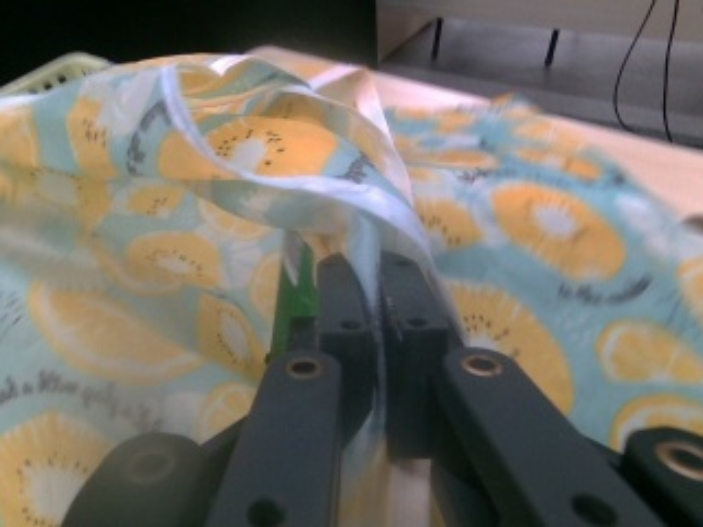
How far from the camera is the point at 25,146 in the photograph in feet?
0.49

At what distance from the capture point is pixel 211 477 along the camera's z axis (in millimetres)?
58

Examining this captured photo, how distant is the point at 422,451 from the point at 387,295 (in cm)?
2.9

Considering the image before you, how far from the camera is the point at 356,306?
9.0 centimetres

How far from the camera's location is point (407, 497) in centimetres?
8.3

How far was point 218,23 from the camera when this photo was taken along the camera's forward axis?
36.27 inches

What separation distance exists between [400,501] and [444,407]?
0.02 meters

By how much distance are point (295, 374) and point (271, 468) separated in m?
0.02

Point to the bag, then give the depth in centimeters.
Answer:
(185, 273), 15.3 centimeters

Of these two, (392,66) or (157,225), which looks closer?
(157,225)

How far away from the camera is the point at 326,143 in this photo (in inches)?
6.56

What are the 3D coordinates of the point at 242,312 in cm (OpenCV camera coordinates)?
(-3.4, 1.5, 14.6)

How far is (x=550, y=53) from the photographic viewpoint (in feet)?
5.42

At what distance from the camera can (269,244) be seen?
0.14m

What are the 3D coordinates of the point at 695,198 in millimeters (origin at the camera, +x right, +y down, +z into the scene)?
(228, -43, 332)

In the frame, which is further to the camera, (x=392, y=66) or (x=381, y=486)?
(x=392, y=66)

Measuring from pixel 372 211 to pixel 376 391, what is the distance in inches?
2.10

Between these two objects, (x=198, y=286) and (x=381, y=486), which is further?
(x=198, y=286)
